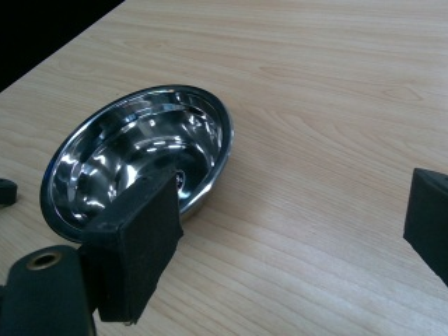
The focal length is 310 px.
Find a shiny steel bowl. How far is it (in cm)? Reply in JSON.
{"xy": [164, 129], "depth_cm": 25.4}
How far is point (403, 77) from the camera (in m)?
0.27
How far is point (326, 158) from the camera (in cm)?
23.0
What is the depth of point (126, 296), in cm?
6.7
